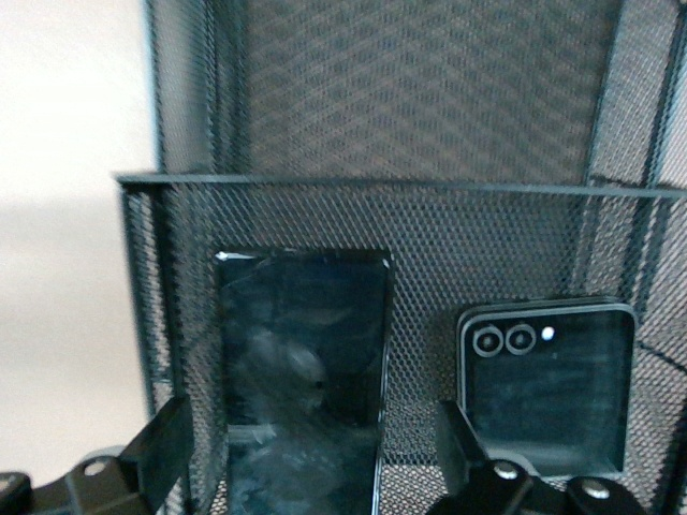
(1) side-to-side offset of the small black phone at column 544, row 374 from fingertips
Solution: Approximately 9.2 centimeters right.
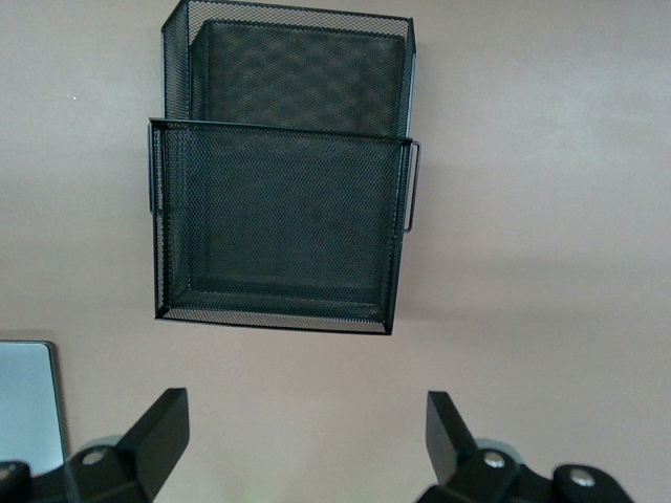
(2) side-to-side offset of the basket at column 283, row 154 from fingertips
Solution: Approximately 5.6 centimeters left.
